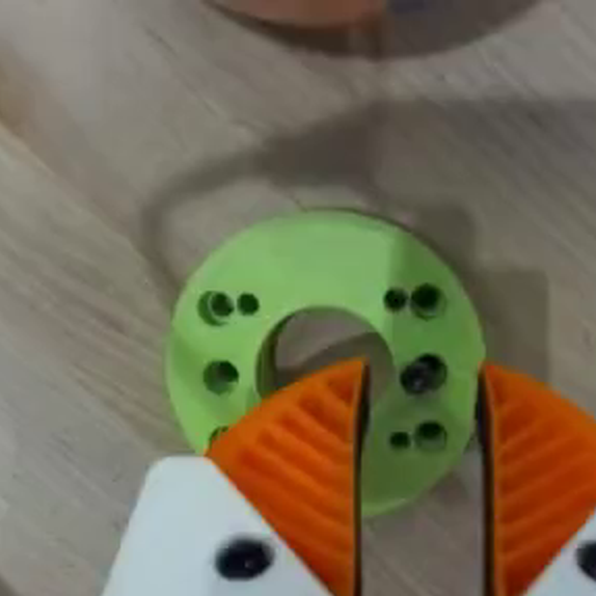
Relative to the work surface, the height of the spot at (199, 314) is 1.9 cm.
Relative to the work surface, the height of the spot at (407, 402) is 2.2 cm.
